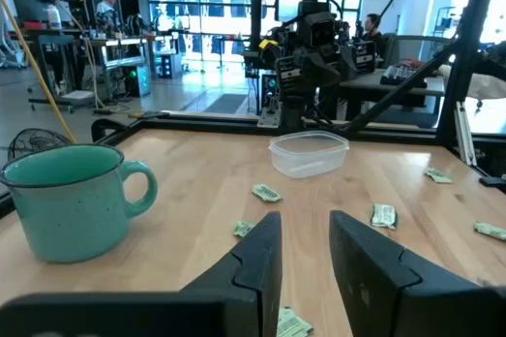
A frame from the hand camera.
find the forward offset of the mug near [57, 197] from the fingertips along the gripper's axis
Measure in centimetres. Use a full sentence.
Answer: Moving straight along its axis, the tool tip reaches the level of the mug near [57, 197] after 16.3cm.
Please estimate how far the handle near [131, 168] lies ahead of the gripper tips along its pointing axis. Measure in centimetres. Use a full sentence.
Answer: The gripper's remaining advance to be level with the handle near [131, 168] is 24.2cm.
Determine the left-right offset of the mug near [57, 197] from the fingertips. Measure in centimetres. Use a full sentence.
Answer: Seen from the wrist camera, the mug near [57, 197] is offset from the fingertips by 21.2cm to the left.
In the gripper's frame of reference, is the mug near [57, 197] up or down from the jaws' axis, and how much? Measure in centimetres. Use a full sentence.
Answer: In the end effector's frame, the vertical correction needed to align with the mug near [57, 197] is 7.0cm down.
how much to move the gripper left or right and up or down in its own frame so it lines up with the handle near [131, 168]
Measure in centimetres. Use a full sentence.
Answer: The sideways and vertical offset from the gripper's axis to the handle near [131, 168] is 17.7cm to the left and 7.1cm down.
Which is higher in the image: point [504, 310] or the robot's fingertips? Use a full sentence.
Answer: The robot's fingertips are higher in the image.
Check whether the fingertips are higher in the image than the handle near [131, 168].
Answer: No.
